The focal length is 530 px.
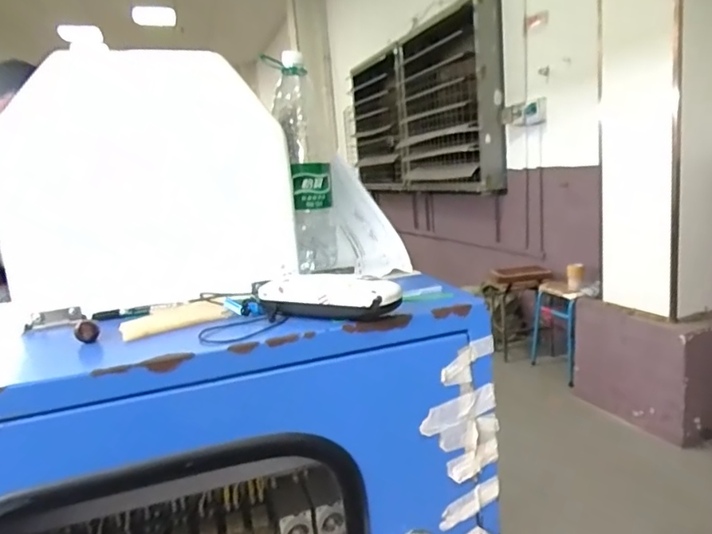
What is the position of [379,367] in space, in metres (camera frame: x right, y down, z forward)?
(0.024, 0.102, 0.546)

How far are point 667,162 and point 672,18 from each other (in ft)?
1.928

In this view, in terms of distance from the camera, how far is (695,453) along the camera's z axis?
2.284 metres

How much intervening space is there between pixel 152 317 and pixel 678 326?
2.296 meters

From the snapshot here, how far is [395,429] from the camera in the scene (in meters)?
0.573

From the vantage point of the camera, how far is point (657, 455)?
2272mm

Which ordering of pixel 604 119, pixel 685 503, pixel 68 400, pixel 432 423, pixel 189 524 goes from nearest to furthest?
pixel 68 400, pixel 432 423, pixel 189 524, pixel 685 503, pixel 604 119

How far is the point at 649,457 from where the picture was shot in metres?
2.276

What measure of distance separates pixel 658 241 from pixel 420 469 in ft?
7.490

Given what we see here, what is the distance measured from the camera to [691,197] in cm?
221.3

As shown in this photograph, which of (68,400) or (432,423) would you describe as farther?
(432,423)

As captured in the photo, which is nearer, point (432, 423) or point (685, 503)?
point (432, 423)

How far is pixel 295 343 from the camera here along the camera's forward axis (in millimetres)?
515

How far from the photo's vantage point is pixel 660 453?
227.3cm

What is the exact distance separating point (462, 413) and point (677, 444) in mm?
2234

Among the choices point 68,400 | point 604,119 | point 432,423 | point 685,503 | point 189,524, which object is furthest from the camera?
point 604,119

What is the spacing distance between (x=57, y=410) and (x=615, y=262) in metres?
2.618

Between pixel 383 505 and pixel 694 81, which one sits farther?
pixel 694 81

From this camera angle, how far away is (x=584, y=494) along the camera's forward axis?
224.9 cm

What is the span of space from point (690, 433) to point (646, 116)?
142.2 centimetres

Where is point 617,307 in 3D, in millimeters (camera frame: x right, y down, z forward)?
(1294, 199, 2547)

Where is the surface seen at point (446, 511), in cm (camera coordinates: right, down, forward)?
(10.0, 27.0, 58.5)

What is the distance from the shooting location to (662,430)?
2277 millimetres
